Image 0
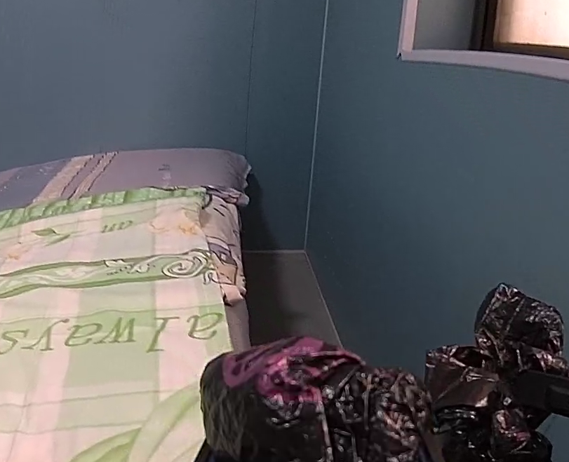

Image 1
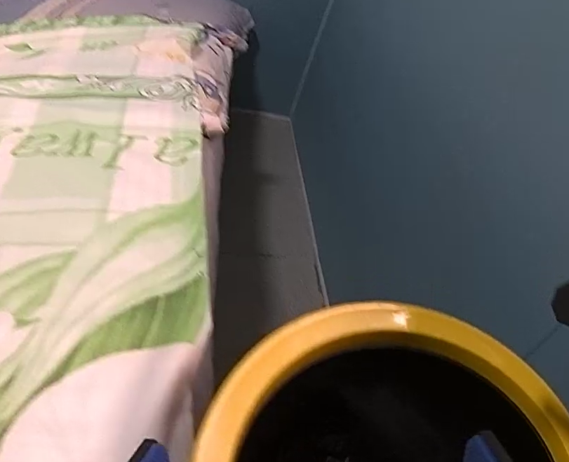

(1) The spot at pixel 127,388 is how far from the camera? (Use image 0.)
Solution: The depth is 447 millimeters.
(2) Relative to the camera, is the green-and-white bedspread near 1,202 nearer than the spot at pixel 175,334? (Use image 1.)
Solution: No
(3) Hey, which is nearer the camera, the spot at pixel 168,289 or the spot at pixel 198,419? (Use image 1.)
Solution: It looks like the spot at pixel 198,419 is nearer.
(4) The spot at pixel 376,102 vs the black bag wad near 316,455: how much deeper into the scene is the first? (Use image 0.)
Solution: About 954 millimeters.
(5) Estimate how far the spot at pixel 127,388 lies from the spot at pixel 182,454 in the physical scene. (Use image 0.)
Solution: Estimated: 120 millimeters.
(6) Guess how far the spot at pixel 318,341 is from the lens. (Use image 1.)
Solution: 242 millimeters from the camera.
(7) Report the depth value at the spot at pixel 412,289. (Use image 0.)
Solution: The depth is 811 millimeters.
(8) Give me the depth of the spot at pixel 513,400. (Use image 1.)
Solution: Looks like 262 millimeters.
